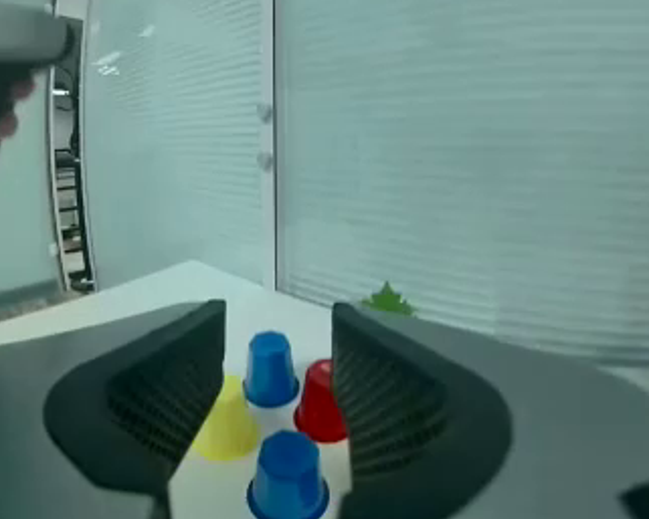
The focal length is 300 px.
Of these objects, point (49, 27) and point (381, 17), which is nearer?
point (49, 27)

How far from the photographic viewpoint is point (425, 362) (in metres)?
0.082

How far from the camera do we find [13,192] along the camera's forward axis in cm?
143.8

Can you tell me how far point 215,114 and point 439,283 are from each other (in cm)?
59.1

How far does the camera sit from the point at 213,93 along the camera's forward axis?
0.609 m

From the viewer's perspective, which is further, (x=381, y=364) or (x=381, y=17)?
(x=381, y=17)

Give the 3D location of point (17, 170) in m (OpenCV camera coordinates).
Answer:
(-2.095, -0.452, 1.418)

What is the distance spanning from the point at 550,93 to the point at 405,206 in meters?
0.278

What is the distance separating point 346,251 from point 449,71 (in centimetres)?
35.3

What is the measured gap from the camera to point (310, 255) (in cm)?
62.1

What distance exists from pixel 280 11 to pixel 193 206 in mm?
533

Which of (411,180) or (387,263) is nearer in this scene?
(411,180)

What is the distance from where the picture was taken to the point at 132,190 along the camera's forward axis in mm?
906

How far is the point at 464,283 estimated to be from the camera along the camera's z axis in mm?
495

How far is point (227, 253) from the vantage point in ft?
2.398

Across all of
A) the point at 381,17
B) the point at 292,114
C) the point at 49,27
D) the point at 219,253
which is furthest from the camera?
the point at 219,253

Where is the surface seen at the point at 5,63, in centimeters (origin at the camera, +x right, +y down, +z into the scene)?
(-14.4, -7.7, 7.2)

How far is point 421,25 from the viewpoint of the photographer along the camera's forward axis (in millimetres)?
379

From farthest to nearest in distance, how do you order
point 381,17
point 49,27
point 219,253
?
1. point 219,253
2. point 381,17
3. point 49,27

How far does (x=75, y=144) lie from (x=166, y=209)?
1837mm

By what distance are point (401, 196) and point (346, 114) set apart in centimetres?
17.2

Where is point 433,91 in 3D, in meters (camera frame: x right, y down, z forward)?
(0.178, -0.246, 0.416)

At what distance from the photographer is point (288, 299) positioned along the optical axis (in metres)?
0.638
